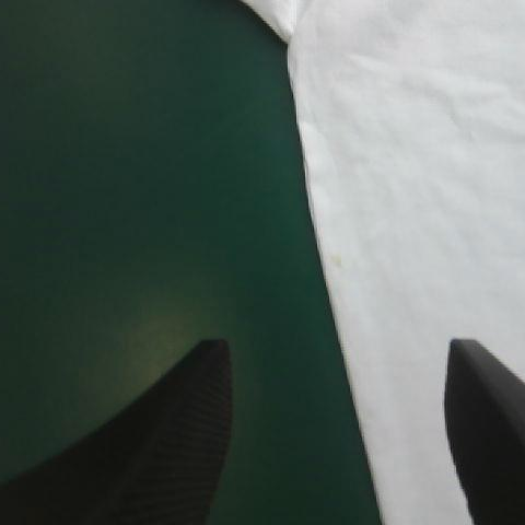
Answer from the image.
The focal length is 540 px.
Query: are your jaws left of the teal-green cover at column 133, row 164? (Y/N)
Result: N
Query: Going sideways, which direction moves the gripper toward the white cloth at column 505, row 164: right or left?
Result: right
Query: To steer the gripper toward the teal-green cover at column 133, row 164, which vertical direction in the image is correct?
Result: up
